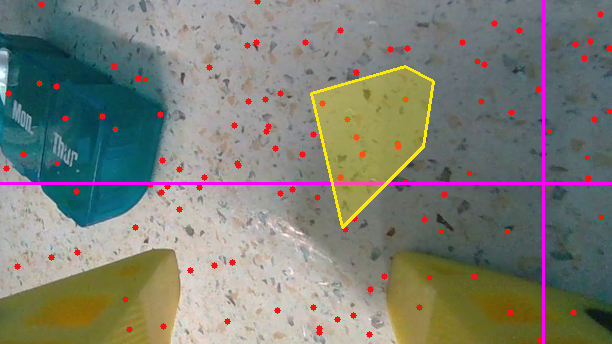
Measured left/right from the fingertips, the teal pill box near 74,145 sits 0.063 m to the left.
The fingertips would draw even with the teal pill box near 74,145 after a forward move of 0.036 m.
